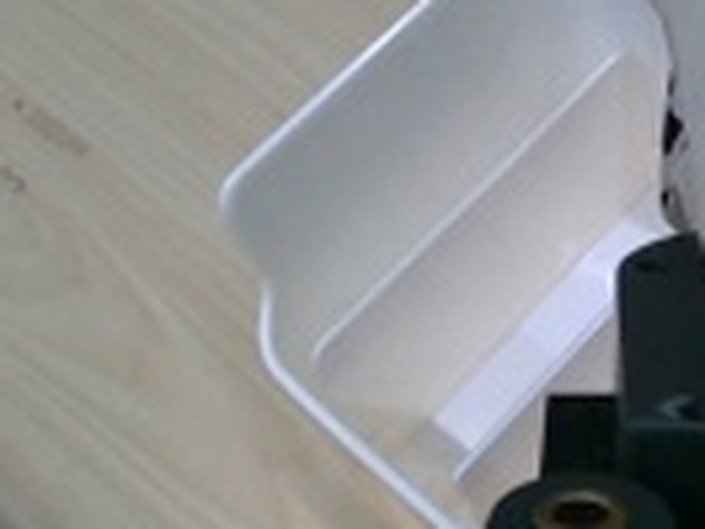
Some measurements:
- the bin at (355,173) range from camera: 33.1 cm
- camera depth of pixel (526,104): 35.1 cm
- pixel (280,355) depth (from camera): 32.9 cm
